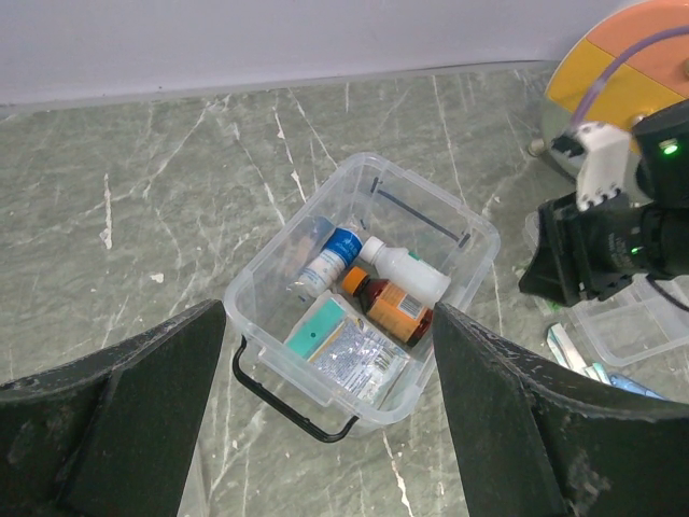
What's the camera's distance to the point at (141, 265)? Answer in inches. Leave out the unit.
17.7
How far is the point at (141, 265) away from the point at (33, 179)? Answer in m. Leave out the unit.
0.174
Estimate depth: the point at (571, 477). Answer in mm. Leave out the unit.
62
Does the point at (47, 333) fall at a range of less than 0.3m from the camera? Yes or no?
no
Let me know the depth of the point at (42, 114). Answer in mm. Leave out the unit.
526
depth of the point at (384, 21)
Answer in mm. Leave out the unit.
610
